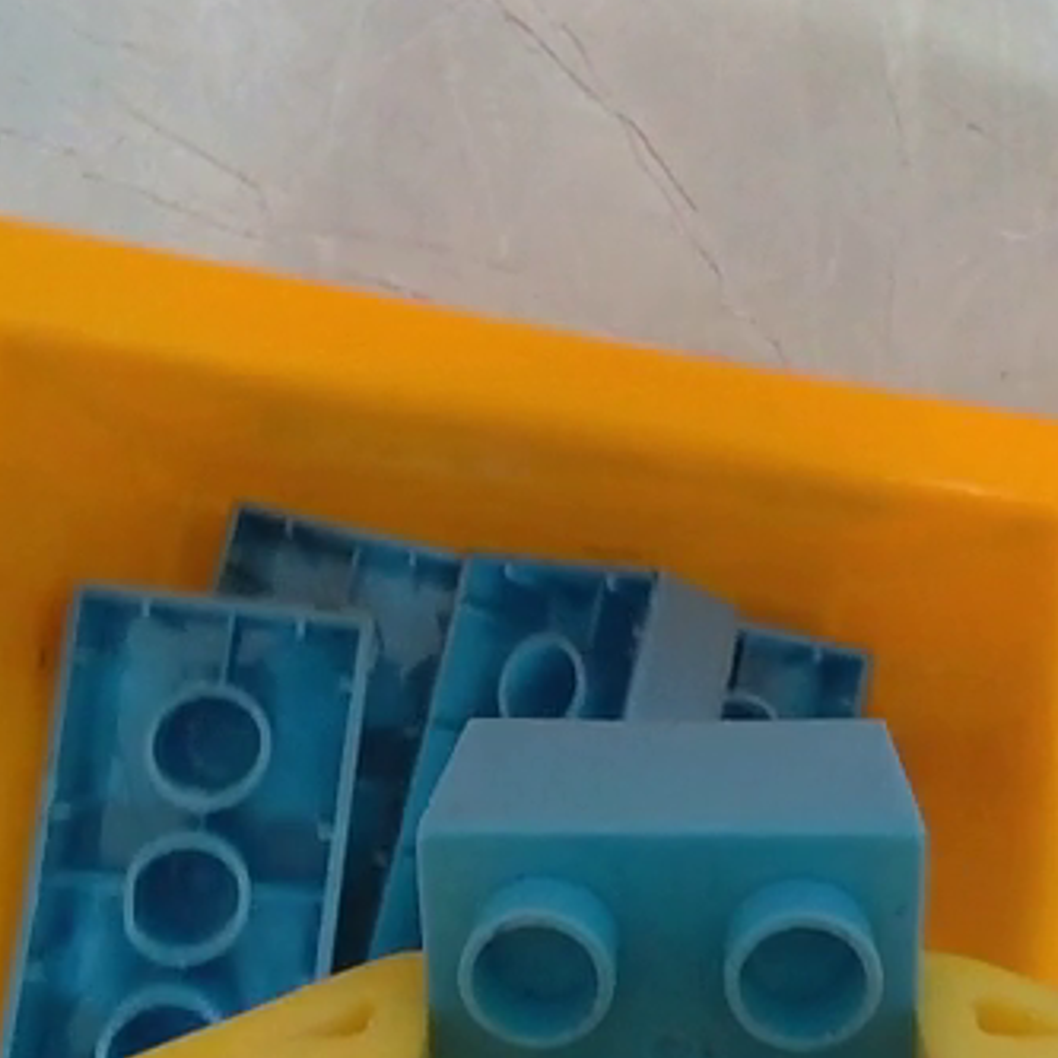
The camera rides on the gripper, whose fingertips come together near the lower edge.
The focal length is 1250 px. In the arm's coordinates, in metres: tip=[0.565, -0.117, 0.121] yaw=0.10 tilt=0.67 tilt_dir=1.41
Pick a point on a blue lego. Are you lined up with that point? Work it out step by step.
Blue lego: pixel (665, 976)
Where the gripper would land if lowered straight down: (675, 1028)
Error right in the picture ≈ -0.003 m
Error up in the picture ≈ 0.006 m
Picture right, in the arm's axes = (cos(yaw), sin(yaw)) = (cos(0.10), sin(0.10)) = (0.995, 0.100)
Picture up, in the arm's axes = (-sin(yaw), cos(yaw)) = (-0.100, 0.995)
Move = error right × picture right + error up × picture up = -0.003 × (0.995, 0.100) + 0.006 × (-0.100, 0.995) = (-0.004, 0.006) m
Goal = tip + move = (0.565, -0.117) + (-0.004, 0.006) = (0.561, -0.111) m
Length of the move = √((-0.004)² + 0.006²) = 0.007 m
Lined up (within 0.02 m)? 0.007 < 0.02, so yes
